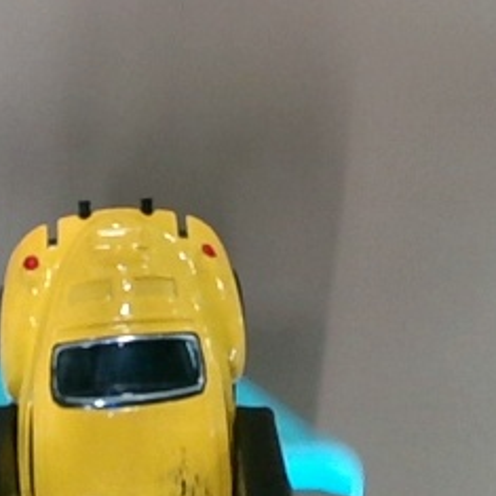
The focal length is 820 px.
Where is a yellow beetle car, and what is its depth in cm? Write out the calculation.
Pixel: (119, 296)
Endpoints: (20, 420), (233, 420)
Size in the image = 233 - 20 = 213 px
Actual size: about 3.9 cm
Depth = focal length * actual size / size in the image = 820 * 3.9 / 213 = 15.0 cm
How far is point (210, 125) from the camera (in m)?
0.346
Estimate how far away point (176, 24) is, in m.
0.337
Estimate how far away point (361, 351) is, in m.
0.376
